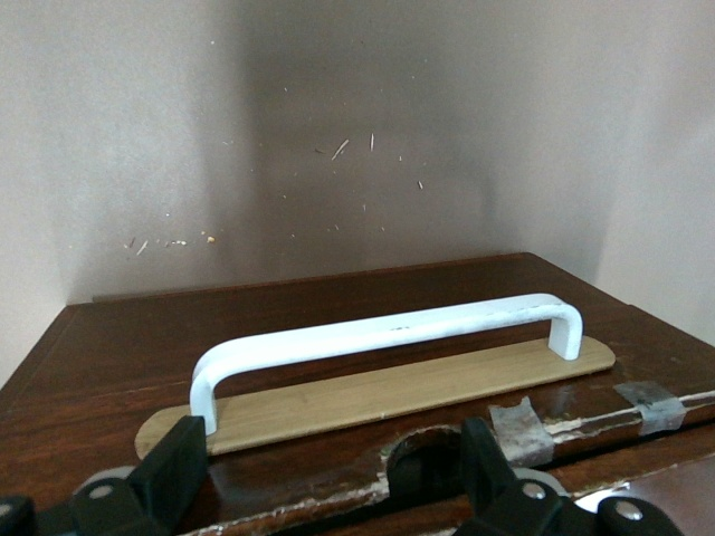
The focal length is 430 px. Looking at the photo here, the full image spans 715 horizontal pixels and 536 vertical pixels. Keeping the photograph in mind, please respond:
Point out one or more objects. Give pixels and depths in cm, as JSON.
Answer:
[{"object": "white handle", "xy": [379, 336], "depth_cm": 16.2}]

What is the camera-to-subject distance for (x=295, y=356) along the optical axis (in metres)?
0.154

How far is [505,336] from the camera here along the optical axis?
0.220 metres

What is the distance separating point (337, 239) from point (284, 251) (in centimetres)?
3.9

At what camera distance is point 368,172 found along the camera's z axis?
0.302 metres

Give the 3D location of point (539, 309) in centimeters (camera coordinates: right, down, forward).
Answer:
(7.6, 1.6, 18.5)

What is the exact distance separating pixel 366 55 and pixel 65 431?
0.256 metres

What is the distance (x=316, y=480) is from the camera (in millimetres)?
142

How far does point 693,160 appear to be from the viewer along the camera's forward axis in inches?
14.91

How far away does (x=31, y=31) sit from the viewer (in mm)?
223

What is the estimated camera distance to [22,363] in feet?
0.700

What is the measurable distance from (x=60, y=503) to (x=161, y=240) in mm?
173

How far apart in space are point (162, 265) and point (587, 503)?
0.264 meters

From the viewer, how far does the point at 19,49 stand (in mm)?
224

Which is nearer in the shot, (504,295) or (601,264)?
(504,295)

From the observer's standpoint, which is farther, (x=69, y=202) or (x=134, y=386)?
(x=69, y=202)

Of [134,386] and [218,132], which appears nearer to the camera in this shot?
[134,386]

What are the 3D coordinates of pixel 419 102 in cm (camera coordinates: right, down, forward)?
(4.0, -11.6, 29.4)
